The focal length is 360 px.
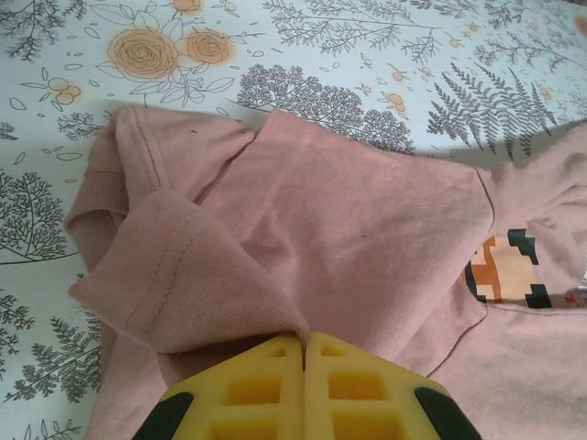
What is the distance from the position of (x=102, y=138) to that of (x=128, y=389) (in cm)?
12.4

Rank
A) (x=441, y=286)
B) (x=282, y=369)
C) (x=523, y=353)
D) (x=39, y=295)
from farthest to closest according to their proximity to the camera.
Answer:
(x=523, y=353)
(x=441, y=286)
(x=39, y=295)
(x=282, y=369)

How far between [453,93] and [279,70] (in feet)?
0.503

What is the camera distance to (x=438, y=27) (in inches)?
12.85

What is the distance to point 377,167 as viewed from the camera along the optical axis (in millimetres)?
222

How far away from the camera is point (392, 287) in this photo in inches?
7.23

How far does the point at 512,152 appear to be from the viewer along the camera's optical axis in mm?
297

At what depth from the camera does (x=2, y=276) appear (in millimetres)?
156

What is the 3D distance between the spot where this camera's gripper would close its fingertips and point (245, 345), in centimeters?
2.1

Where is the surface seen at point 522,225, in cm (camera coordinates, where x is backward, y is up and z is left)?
(-26.3, -0.3, -16.8)

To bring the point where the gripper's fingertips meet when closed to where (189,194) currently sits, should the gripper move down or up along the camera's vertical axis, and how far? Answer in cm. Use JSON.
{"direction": "up", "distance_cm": 4.7}

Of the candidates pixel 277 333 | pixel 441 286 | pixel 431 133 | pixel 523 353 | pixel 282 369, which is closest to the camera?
pixel 282 369

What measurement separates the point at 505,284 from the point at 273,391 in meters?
0.225

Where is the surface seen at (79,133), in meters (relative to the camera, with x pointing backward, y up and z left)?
(-0.189, 0.047, 0.116)

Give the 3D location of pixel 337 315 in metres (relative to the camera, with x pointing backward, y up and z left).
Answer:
(-0.178, -0.047, -0.020)

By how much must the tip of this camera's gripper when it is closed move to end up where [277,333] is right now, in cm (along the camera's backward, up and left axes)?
(0.0, 0.5, 0.7)

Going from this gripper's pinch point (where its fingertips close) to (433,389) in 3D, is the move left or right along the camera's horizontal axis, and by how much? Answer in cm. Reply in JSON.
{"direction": "right", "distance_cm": 2.3}

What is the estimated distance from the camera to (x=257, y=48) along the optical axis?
0.815ft

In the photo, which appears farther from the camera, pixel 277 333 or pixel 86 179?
pixel 86 179

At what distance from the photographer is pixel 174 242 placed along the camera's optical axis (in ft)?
0.392

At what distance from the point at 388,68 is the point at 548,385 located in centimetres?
24.7

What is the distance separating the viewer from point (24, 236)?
0.537 ft

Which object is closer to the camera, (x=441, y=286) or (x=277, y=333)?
(x=277, y=333)

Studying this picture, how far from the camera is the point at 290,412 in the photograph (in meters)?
0.057

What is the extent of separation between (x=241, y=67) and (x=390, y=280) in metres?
0.167

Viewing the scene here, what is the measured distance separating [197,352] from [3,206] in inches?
5.06

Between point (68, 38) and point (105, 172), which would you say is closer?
point (105, 172)
